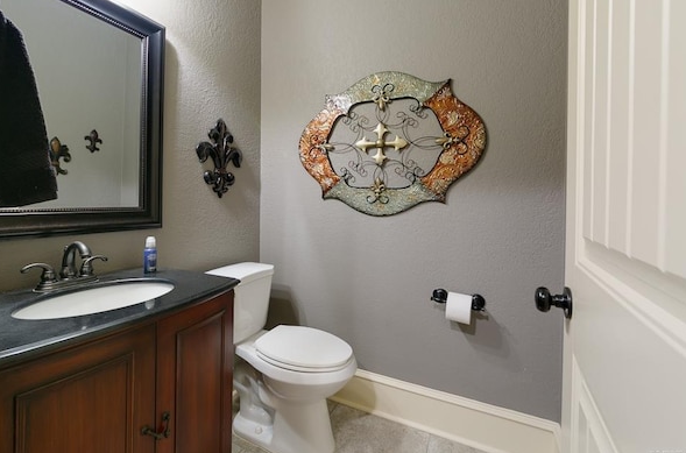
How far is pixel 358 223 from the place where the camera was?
1.72 meters

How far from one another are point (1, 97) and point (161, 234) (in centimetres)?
72

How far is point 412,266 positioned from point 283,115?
4.00 ft

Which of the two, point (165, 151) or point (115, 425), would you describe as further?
point (165, 151)

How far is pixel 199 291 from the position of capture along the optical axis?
995 mm

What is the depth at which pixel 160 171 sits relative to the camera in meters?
1.39

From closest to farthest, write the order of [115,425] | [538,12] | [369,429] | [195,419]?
[115,425]
[195,419]
[538,12]
[369,429]

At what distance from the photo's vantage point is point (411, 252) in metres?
1.59

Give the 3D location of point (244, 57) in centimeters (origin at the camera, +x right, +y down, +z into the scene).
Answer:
(-61, -104, 182)

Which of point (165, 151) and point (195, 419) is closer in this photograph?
point (195, 419)

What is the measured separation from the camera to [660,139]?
292mm

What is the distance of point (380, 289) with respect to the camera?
5.49 feet

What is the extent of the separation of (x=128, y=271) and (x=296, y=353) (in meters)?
0.78

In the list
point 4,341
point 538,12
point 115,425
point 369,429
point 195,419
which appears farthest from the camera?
point 369,429

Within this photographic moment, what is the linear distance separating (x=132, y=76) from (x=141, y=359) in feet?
3.86

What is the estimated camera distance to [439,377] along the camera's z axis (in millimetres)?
1554

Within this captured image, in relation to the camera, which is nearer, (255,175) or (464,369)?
(464,369)

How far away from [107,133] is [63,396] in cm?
100

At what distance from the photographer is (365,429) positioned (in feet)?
5.21

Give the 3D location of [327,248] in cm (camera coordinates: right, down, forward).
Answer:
(-9, 13, 180)

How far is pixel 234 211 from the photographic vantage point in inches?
71.3

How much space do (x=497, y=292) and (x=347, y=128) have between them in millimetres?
1158

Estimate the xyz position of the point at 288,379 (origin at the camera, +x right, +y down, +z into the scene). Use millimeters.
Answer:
(-226, 629, 1266)
